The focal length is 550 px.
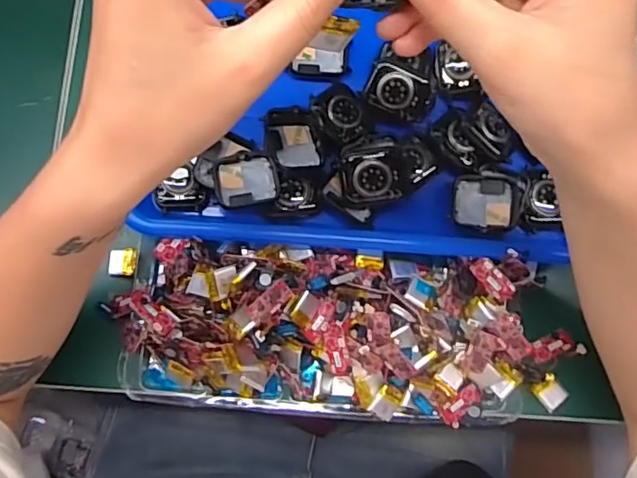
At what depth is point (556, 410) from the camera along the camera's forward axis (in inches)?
14.71

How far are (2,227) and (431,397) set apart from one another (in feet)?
0.859

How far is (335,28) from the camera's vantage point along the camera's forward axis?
0.226m

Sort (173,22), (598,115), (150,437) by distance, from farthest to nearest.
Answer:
1. (150,437)
2. (598,115)
3. (173,22)

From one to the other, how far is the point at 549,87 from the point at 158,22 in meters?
0.135

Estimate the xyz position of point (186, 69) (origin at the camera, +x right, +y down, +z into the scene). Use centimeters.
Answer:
(-4.4, -5.6, 18.2)

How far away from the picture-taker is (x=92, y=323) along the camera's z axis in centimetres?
37.8

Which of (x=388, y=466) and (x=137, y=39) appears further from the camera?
(x=388, y=466)

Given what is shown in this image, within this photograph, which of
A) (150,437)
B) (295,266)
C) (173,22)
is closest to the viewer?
(173,22)

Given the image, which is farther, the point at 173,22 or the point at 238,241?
the point at 238,241

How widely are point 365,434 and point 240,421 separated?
0.132 meters

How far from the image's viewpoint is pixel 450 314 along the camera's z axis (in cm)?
37.3

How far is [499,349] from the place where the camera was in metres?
0.353

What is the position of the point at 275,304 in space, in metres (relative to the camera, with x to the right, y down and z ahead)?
(-0.026, 0.040, 0.335)

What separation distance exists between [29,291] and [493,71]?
0.219 meters

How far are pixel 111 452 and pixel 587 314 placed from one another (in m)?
0.452

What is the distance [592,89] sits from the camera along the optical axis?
19.7 centimetres

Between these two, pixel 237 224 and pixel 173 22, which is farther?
pixel 237 224

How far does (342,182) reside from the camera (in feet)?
1.208

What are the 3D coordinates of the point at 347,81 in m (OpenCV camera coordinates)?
(0.021, -0.111, 0.391)

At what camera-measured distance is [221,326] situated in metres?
0.347

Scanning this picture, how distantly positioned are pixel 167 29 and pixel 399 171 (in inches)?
8.23

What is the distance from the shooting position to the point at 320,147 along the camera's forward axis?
1.232 ft
